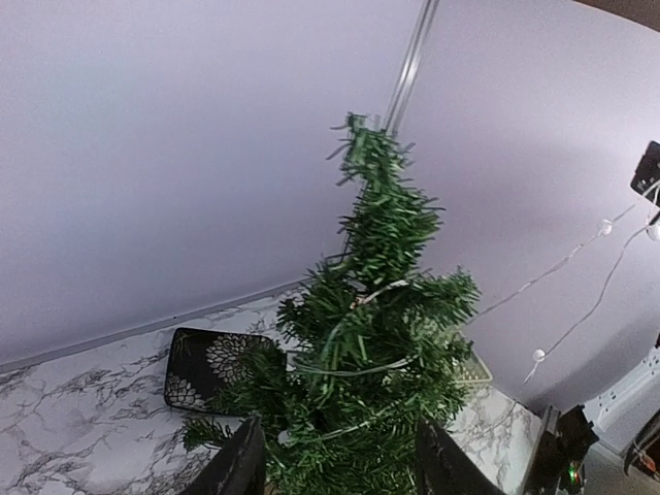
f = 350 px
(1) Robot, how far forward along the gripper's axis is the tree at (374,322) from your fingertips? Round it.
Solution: Still 0.11 m.
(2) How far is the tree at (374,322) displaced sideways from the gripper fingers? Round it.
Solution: 0.02 m right, roughly.
